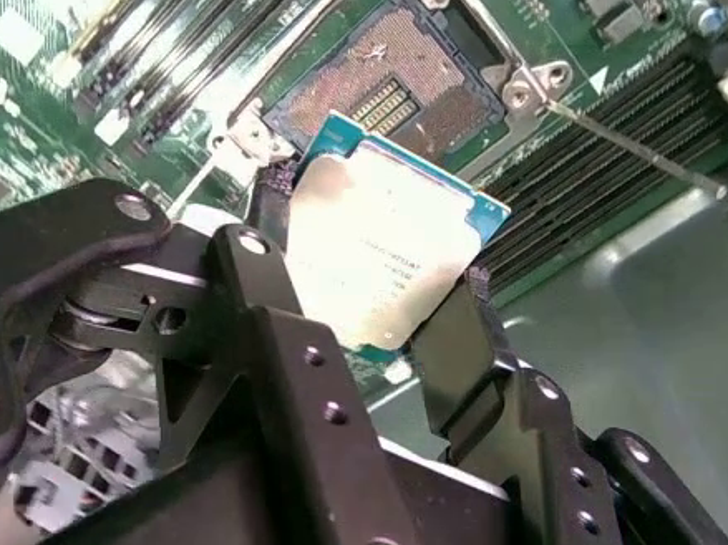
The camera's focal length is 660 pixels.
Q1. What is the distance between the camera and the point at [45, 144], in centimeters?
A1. 21.6 centimeters

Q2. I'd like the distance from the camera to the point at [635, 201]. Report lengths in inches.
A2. 9.1 inches

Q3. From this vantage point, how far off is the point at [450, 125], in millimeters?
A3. 215 millimeters

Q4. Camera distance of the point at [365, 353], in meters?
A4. 0.164 meters

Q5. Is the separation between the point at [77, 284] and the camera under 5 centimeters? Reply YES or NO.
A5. NO

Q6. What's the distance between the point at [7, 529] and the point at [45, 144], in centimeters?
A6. 18.6 centimeters

